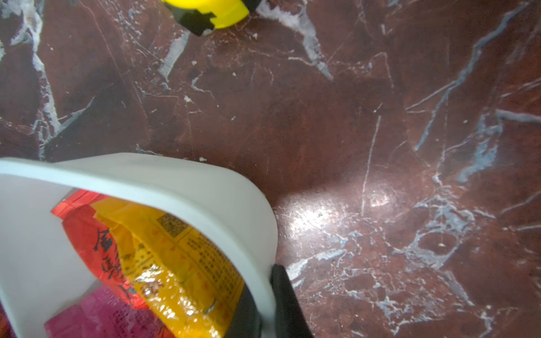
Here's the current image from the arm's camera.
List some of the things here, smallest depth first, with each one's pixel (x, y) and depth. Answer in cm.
yellow snack packet: [186, 281], 8.2 cm
red snack packet: [92, 241], 12.2 cm

